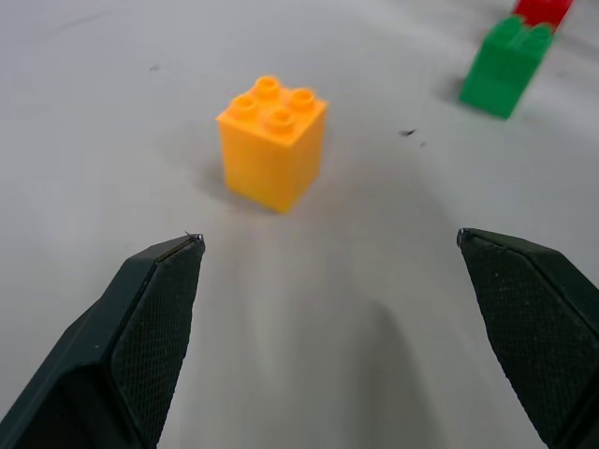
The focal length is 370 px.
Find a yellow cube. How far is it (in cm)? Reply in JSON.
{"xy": [271, 126], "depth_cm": 13.7}
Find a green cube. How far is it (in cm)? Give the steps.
Position in the image: (510, 55)
Edges: (479, 50), (531, 78)
Apparent span = √((531 - 479)² + (78 - 50)²) = 59 px
Real span ≈ 3.0 cm
Distance from the camera = focal length · real span / apparent span = 370 · 3.0 / 59 = 18.8 cm
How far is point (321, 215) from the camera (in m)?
0.16
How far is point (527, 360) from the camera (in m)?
0.07
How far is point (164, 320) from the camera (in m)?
0.07
